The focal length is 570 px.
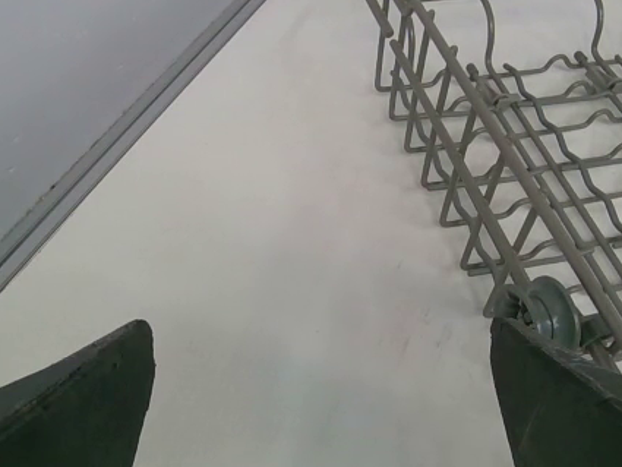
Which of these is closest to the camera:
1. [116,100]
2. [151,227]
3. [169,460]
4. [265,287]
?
[169,460]

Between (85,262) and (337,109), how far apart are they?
0.18 m

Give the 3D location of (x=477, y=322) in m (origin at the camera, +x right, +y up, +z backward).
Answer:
(0.081, -0.044, -0.274)

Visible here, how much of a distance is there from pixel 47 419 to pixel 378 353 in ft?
0.62

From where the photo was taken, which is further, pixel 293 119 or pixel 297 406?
pixel 293 119

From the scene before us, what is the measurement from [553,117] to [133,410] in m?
0.33

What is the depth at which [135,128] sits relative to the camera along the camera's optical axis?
40.5 centimetres

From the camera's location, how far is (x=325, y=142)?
1.170 ft

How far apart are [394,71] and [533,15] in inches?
5.91

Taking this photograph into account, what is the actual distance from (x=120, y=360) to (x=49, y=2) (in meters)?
0.30

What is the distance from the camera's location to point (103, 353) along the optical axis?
0.392 feet

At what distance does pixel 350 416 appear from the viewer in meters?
0.25

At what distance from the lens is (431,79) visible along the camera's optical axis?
392 mm

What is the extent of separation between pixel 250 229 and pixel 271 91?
120 millimetres

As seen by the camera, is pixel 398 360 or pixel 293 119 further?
pixel 293 119

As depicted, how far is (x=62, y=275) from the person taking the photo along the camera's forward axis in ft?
0.97

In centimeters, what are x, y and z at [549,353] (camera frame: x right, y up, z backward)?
(4.9, -2.4, -11.3)

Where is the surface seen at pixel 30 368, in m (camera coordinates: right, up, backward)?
(-0.130, -0.062, -0.263)

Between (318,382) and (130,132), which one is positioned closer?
(318,382)

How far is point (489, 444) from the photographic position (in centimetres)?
23.7

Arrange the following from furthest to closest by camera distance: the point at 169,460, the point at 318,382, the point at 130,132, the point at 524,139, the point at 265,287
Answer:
the point at 130,132 > the point at 524,139 > the point at 265,287 > the point at 318,382 > the point at 169,460

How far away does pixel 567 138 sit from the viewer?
0.36m

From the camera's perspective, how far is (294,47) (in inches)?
16.56
